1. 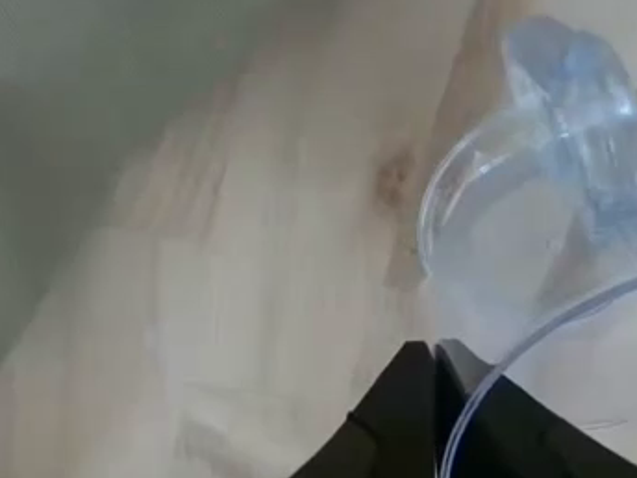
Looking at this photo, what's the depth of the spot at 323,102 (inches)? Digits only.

5.9

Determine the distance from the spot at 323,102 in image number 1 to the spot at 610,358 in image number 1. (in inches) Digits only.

4.8

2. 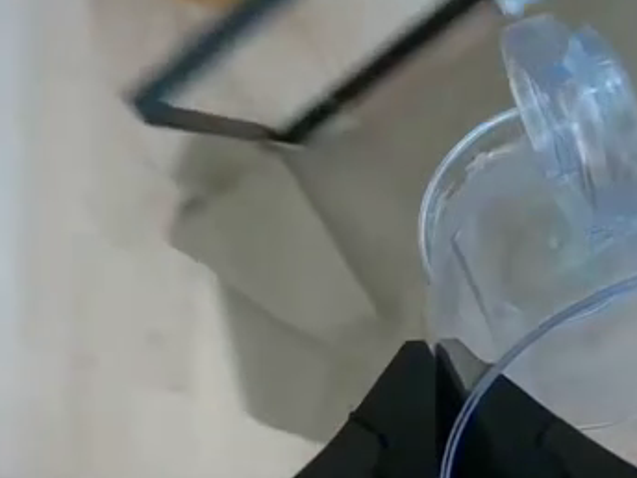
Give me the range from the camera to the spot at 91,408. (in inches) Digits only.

17.1

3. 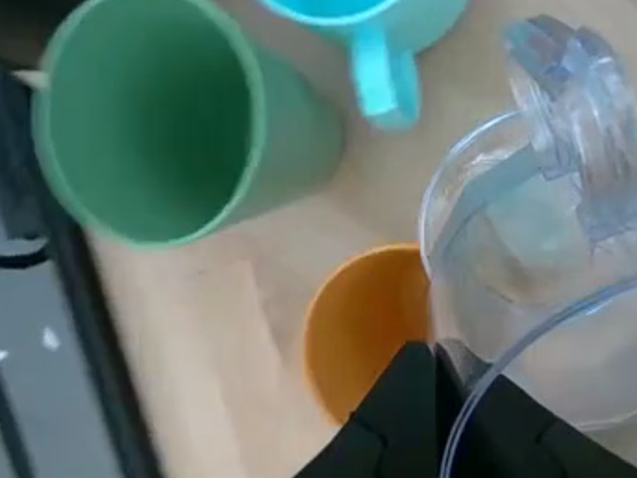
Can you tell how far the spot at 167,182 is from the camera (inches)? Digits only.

9.9

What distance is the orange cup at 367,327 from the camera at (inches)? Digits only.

9.7

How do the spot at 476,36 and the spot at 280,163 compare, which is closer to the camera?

spot at 280,163

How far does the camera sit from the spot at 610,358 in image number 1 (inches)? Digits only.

7.2

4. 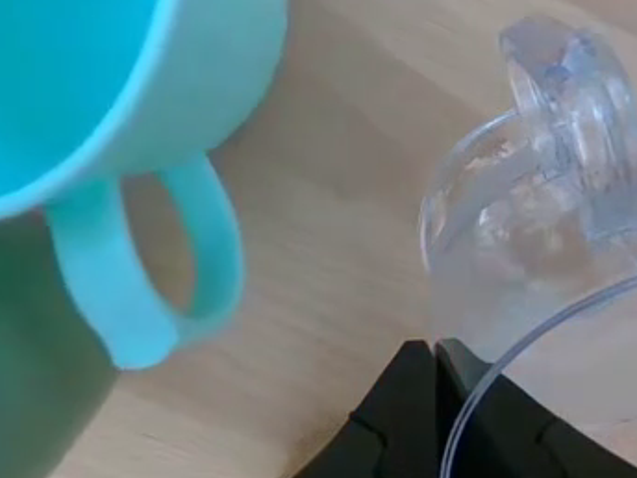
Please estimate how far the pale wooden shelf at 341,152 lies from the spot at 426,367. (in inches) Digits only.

3.9

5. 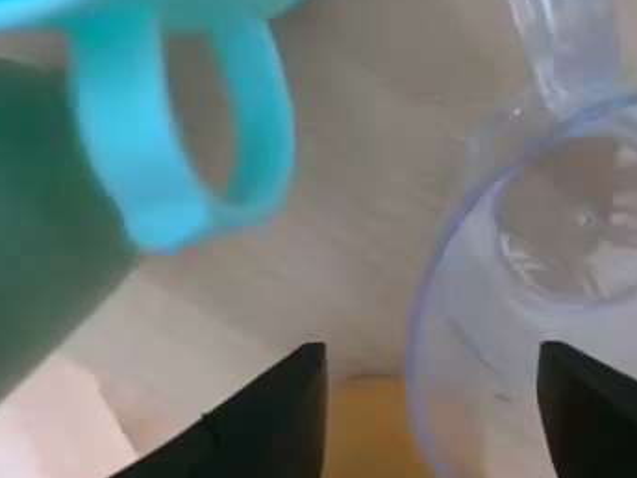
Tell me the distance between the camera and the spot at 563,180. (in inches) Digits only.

6.1

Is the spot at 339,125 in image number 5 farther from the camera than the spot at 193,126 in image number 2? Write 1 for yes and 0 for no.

0

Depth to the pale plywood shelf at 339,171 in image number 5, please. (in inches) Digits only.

6.6

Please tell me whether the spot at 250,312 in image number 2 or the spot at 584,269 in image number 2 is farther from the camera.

spot at 250,312 in image number 2

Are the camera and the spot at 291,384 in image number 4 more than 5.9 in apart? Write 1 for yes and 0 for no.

1

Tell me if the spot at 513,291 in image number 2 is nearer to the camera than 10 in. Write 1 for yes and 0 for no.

1

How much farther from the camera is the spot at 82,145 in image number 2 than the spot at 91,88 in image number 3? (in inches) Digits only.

7.5

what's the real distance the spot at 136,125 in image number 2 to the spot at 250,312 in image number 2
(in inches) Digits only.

5.7

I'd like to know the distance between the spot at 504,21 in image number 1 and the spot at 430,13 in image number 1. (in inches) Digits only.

0.7

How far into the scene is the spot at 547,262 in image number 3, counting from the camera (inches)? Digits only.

5.3

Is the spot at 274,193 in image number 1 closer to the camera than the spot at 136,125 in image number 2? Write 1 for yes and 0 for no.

1

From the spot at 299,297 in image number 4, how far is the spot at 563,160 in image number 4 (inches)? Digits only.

3.5

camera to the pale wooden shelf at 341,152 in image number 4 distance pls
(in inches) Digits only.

7.0

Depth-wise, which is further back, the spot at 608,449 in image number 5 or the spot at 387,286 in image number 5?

spot at 387,286 in image number 5

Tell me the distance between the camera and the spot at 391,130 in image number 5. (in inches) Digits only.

6.3

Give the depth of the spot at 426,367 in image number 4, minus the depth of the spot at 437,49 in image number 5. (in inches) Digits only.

-2.4

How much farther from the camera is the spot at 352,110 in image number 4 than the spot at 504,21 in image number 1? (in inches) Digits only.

1.3

